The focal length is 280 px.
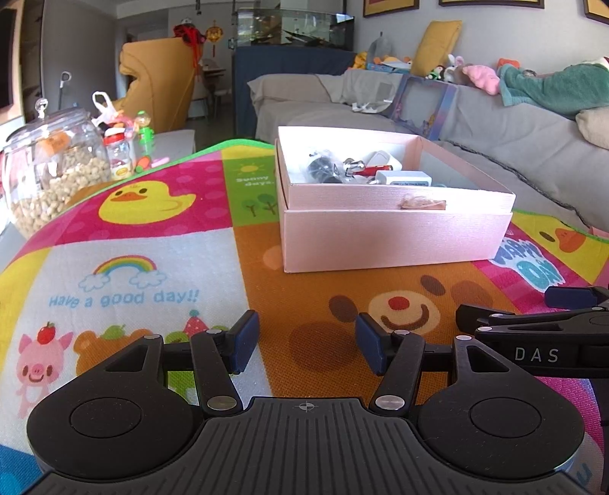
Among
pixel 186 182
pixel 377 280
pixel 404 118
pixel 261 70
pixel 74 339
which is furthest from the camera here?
pixel 261 70

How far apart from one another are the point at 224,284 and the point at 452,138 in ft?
3.875

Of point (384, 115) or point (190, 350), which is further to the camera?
point (384, 115)

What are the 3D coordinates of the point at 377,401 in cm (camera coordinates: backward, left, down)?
(-6.1, -1.7, 3.6)

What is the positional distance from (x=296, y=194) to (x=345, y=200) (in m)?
0.032

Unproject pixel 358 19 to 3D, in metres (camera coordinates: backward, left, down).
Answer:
(-1.760, -0.447, -1.934)

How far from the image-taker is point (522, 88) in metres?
0.646

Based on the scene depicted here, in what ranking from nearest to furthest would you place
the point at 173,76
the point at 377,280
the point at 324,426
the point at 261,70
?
the point at 324,426 → the point at 377,280 → the point at 173,76 → the point at 261,70

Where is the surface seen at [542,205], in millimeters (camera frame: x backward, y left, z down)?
(-515, -589, -114)

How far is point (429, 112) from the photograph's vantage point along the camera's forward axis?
41.06 inches

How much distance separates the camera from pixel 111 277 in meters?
0.183

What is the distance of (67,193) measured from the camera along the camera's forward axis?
15.11 inches

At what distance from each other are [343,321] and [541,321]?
0.117 meters

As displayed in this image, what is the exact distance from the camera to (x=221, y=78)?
334.5 cm

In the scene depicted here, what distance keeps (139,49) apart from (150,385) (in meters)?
1.967

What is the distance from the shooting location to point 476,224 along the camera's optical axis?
202 mm

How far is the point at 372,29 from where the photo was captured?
1.646 metres

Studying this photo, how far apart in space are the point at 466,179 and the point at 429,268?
120 mm

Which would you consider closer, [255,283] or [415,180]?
[255,283]

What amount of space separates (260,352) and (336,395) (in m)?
0.048

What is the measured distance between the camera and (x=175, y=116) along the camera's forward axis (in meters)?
1.771

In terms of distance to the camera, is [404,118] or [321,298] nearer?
[321,298]

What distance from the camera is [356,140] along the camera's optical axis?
0.341 meters
